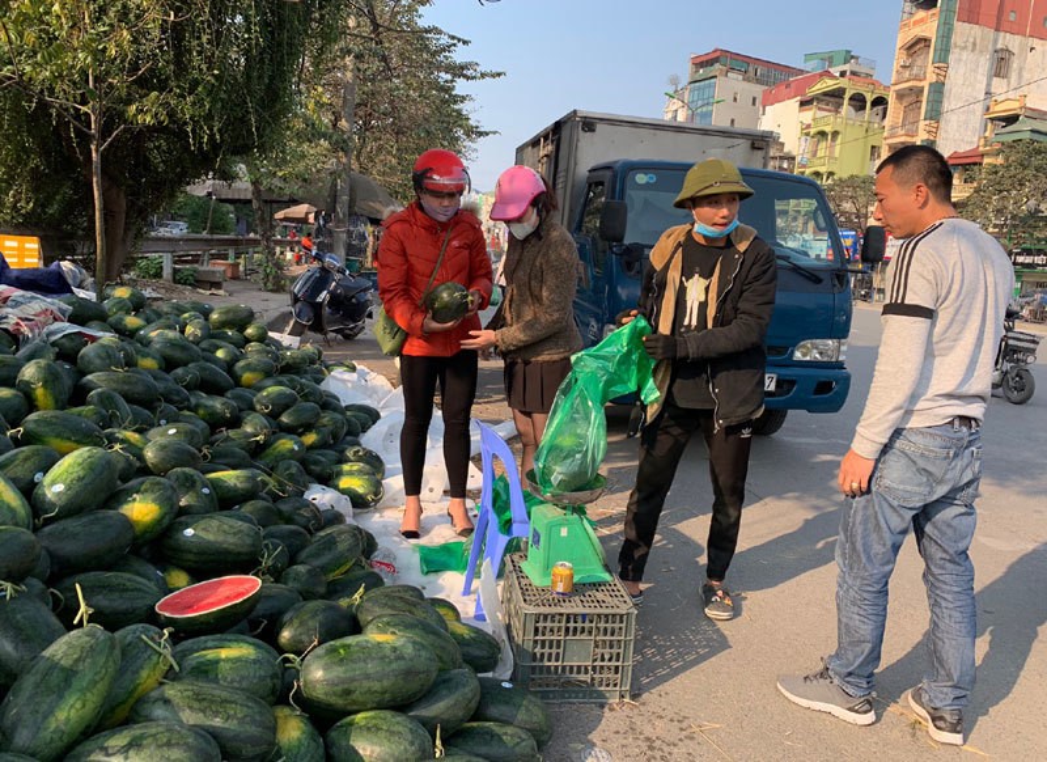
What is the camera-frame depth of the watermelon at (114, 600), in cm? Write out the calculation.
Edge pixels: (55, 590), (161, 590)
Real size parallel to the image plane ≈ 35.2 cm
Size in pixels = 161 - 55 = 106 px
Focal length ≈ 790 px
Depth = focal length × real size / size in pixels = 790 × 35.2 / 106 = 262.3 cm
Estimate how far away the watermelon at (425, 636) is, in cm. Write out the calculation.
Edge pixels: (370, 620), (463, 666)
Real size parallel to the image plane ≈ 36.0 cm
Size in pixels = √((463 - 370)² + (666 - 620)²) = 104 px
Depth = focal length × real size / size in pixels = 790 × 36.0 / 104 = 273.5 cm
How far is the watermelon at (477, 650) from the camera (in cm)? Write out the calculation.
Edge pixels: (462, 622), (488, 673)
Real size parallel to the image plane ≈ 22.7 cm
Size in pixels = √((488 - 462)² + (673 - 622)²) = 57 px
Depth = focal length × real size / size in pixels = 790 × 22.7 / 57 = 314.6 cm
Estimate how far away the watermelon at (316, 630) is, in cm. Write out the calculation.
Edge pixels: (276, 645), (354, 614)
Real size parallel to the image plane ≈ 29.6 cm
Size in pixels = √((354 - 276)² + (645 - 614)²) = 84 px
Depth = focal length × real size / size in pixels = 790 × 29.6 / 84 = 278.4 cm
